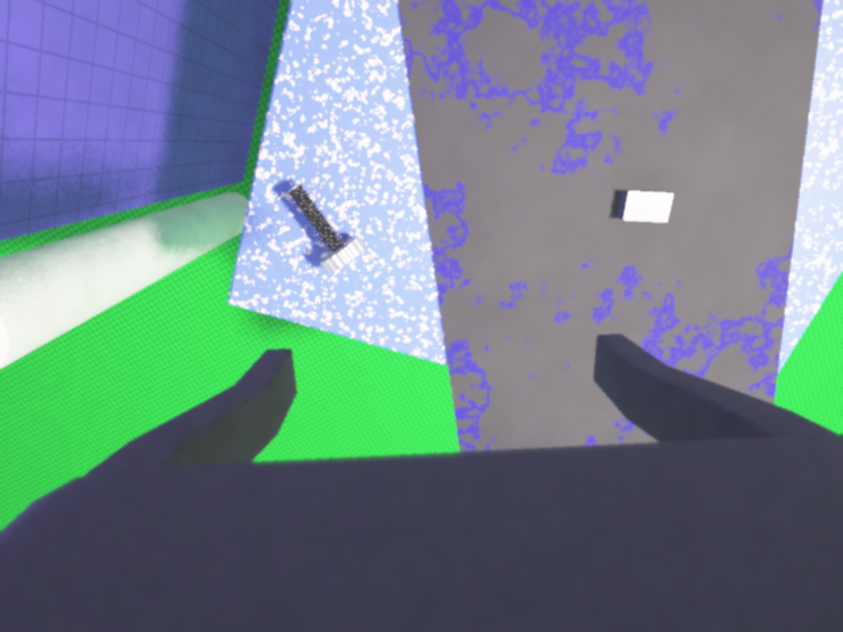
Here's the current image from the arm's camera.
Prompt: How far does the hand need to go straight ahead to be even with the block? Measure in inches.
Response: Close to 10.0 in.

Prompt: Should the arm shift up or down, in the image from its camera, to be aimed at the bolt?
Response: Move the hand up.

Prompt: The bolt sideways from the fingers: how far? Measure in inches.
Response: For the bolt: 2.9 in to the left.

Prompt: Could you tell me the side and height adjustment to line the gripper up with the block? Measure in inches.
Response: The offset is 7.2 in to the right and 1.1 in up.

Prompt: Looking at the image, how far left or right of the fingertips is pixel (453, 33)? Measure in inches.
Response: That's 0.9 in to the right.

